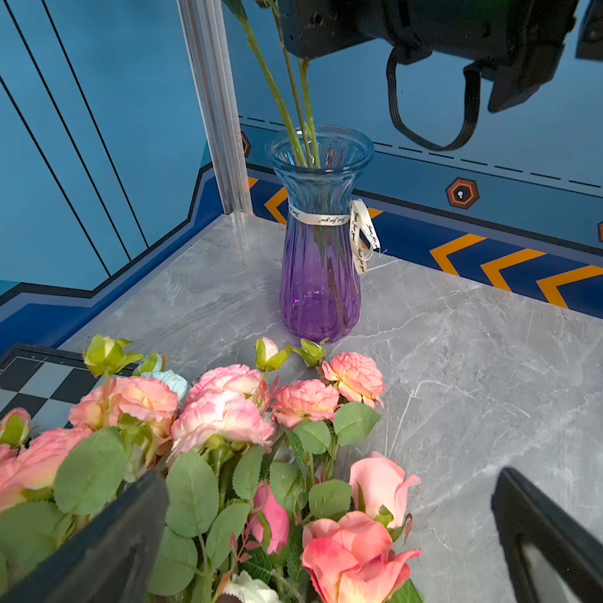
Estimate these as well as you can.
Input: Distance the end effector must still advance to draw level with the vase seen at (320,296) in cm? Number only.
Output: 28.3
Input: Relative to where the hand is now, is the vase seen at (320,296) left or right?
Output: left
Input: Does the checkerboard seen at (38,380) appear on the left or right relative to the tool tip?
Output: left
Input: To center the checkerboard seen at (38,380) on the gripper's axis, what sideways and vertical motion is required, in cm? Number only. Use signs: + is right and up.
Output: (-30.5, -14.4)
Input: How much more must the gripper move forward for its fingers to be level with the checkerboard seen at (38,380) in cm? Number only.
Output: 21.5
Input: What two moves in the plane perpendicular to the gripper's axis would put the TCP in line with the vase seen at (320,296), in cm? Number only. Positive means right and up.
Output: (-1.4, -8.7)
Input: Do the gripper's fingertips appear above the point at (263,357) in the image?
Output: no
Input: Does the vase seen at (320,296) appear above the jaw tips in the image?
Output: yes
